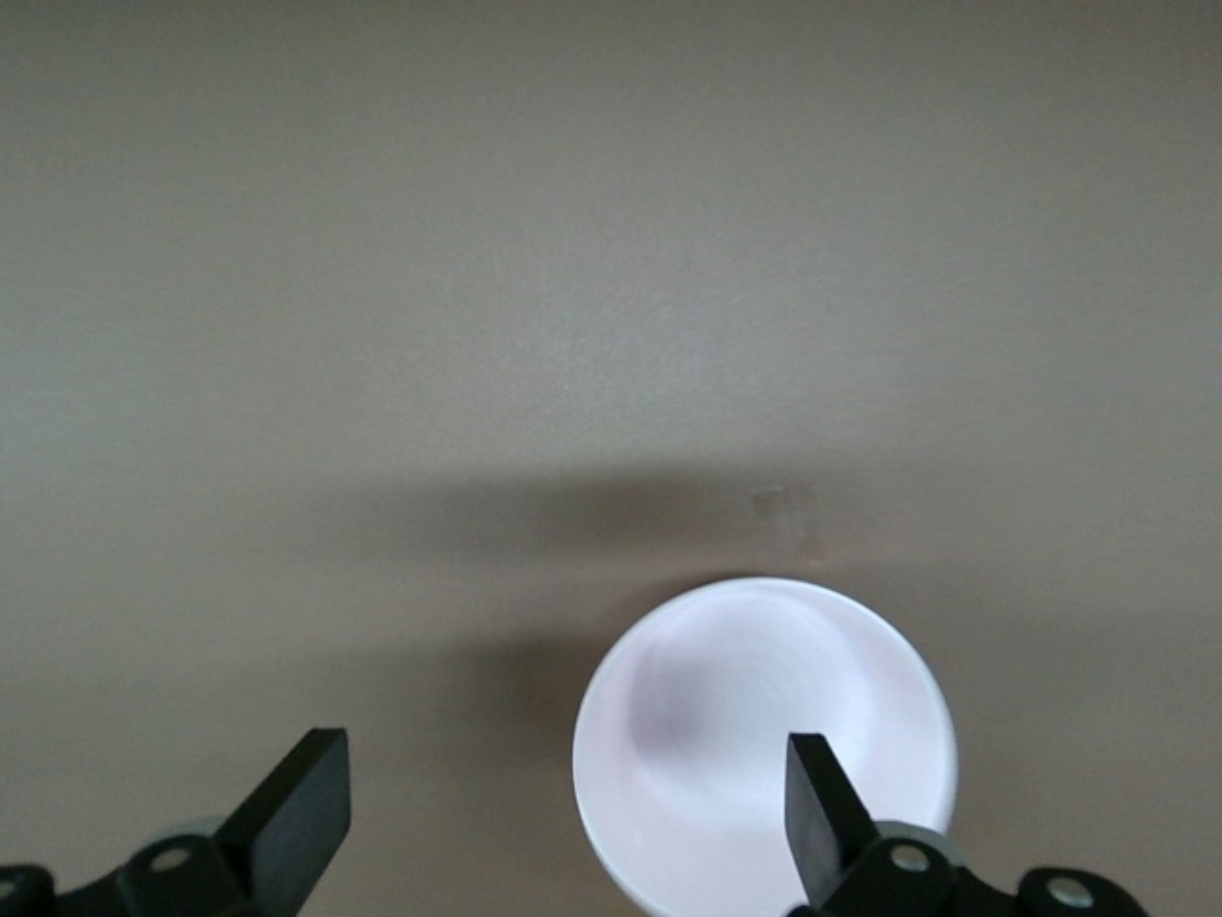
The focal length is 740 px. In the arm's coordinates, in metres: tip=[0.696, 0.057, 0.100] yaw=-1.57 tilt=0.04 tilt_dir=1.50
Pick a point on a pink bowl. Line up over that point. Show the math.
Pink bowl: pixel (764, 738)
Spot straight below the gripper: (601, 611)
Error right in the picture ≈ 0.059 m
Error up in the picture ≈ -0.048 m
Picture right, in the arm's axes = (cos(yaw), sin(yaw)) = (cos(-1.57), sin(-1.57)) = (0.001, -1.000)
Picture up, in the arm's axes = (-sin(yaw), cos(yaw)) = (1.000, 0.001)
Move = error right × picture right + error up × picture up = 0.059 × (0.001, -1.000) + (-0.048) × (1.000, 0.001) = (-0.048, -0.059) m
New position = tip + move = (0.696, 0.057) + (-0.048, -0.059) = (0.648, -0.002) m
Distance to move = √((-0.048)² + (-0.059)²) = 0.076 m
Lined up before moving (within 0.02 m)? 0.076 ≥ 0.02, so no
